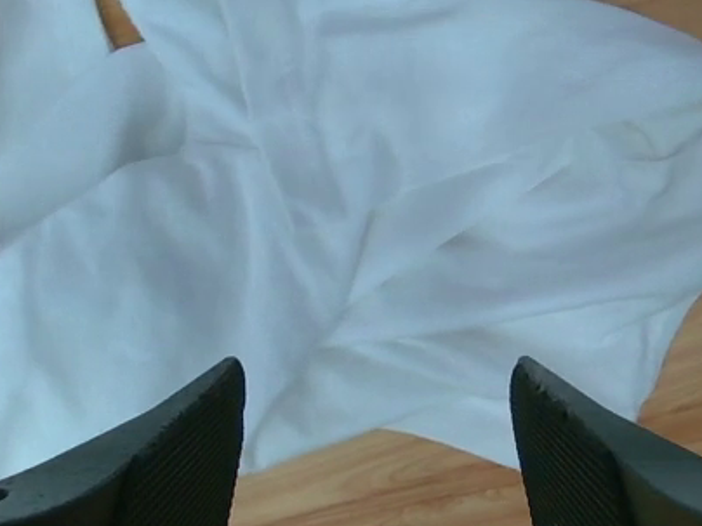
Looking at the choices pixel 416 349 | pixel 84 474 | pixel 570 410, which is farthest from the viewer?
pixel 416 349

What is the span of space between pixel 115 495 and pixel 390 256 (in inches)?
6.96

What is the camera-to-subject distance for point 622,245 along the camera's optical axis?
0.791 feet

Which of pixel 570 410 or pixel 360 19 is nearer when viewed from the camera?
pixel 570 410

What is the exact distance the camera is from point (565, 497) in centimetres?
10.4

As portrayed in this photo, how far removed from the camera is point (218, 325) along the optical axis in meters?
0.24

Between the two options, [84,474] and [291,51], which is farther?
[291,51]

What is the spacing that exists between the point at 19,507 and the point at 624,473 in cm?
7.0

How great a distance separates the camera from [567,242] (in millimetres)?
245

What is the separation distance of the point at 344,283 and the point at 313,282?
1.1 centimetres

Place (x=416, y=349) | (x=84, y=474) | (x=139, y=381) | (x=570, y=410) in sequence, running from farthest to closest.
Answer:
(x=416, y=349), (x=139, y=381), (x=570, y=410), (x=84, y=474)

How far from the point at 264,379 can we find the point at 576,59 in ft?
0.51

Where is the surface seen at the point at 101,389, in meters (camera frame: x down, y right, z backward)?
(0.044, -0.086, -0.235)

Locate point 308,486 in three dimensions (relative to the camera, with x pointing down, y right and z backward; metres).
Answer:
(0.097, -0.018, -0.290)

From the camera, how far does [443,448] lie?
0.28 meters

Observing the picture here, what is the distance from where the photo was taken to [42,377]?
0.23m

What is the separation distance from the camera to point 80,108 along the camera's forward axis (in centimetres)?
26.0

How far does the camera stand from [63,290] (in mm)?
227

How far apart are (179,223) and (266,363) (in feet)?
0.19

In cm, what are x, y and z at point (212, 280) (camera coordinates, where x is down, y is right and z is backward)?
(0.6, -4.9, -24.4)

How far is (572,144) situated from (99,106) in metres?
0.17

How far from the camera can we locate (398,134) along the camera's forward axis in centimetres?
24.4

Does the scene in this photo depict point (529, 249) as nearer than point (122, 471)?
No
